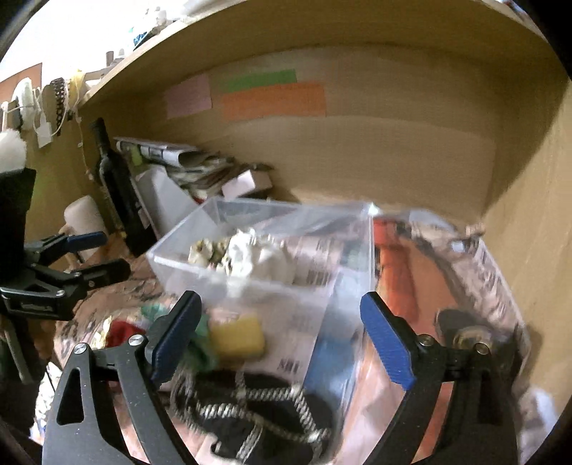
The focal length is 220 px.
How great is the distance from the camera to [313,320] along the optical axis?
20.4cm

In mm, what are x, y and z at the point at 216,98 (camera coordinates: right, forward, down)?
(-132, 378, -285)

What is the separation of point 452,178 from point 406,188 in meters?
0.091

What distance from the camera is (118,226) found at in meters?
0.344

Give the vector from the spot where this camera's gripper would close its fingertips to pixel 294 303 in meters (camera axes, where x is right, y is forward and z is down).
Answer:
(0.012, 0.066, 0.025)

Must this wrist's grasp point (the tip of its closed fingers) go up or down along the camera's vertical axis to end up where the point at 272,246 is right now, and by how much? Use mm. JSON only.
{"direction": "up", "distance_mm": 26}

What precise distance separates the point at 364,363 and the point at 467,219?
1.088 feet

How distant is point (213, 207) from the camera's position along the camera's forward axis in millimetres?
356

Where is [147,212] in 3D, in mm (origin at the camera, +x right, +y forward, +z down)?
(-245, 350, -44)

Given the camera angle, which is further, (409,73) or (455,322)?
(409,73)

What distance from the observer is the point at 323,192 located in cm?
40.9

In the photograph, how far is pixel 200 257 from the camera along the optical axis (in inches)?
11.53

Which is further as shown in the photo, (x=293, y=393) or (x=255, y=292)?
(x=255, y=292)

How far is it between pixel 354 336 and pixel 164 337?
0.656 ft

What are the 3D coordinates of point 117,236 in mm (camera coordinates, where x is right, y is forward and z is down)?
(-359, 388, 0)

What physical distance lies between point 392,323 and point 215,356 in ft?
0.500

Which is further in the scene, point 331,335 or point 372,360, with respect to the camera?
point 331,335

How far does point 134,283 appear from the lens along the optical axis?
301 mm

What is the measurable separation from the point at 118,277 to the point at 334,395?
0.693ft

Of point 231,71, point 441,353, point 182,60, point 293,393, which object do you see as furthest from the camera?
point 231,71

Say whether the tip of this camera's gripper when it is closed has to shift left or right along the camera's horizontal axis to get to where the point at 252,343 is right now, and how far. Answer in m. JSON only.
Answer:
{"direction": "left", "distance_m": 0.027}

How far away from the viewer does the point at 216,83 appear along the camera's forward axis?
358mm

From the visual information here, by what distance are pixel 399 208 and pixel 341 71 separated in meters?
0.260

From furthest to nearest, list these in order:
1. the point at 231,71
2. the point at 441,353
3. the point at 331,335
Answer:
the point at 231,71
the point at 331,335
the point at 441,353

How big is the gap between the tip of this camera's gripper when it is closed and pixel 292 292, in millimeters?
58

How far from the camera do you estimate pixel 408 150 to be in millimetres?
300

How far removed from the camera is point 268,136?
389 millimetres
